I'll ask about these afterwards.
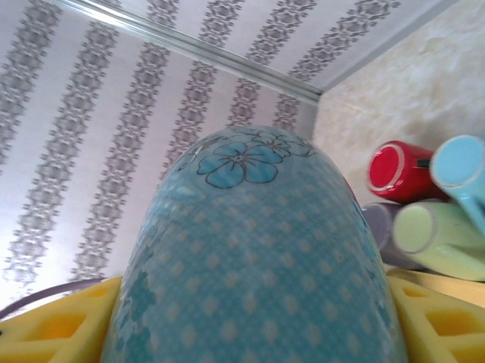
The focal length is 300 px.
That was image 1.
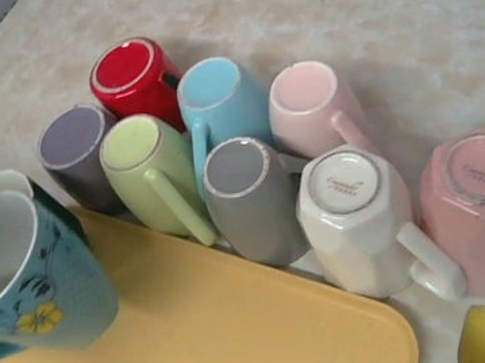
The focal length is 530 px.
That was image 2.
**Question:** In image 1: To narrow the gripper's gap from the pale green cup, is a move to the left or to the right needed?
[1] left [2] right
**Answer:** 2

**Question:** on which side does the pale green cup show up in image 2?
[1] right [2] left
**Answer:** 2

